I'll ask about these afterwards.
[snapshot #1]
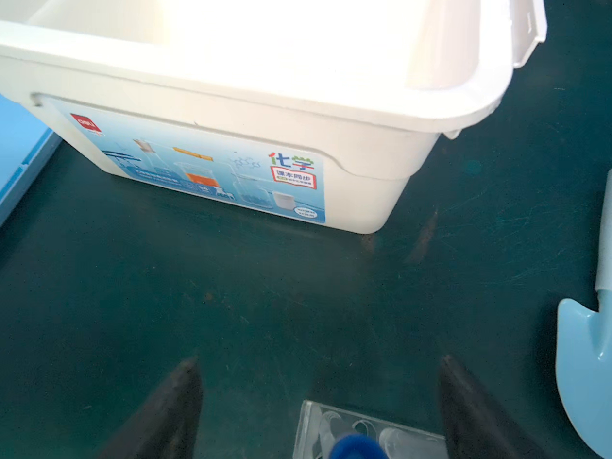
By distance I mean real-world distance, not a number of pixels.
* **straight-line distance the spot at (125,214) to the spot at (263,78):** 236 millimetres.
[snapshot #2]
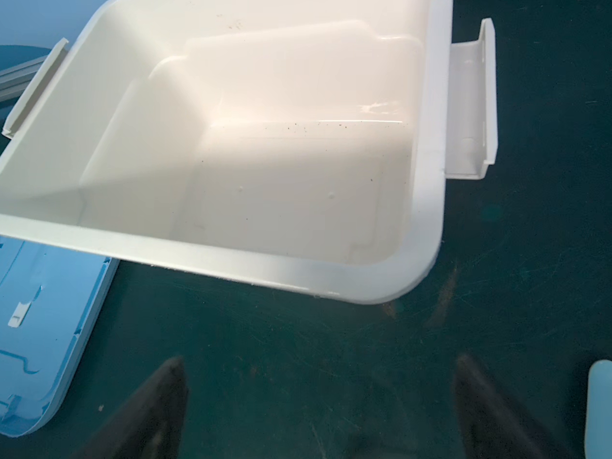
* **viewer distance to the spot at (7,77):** 500 millimetres.
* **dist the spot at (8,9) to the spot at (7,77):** 102 millimetres.
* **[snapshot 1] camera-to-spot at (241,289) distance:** 269 millimetres.
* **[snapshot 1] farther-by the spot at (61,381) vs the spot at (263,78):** 133 millimetres.
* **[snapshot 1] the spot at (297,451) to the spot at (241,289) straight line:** 108 millimetres.
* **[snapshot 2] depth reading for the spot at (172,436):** 96 millimetres.
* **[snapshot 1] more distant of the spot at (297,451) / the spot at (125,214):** The spot at (125,214).
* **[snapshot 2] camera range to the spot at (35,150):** 267 millimetres.
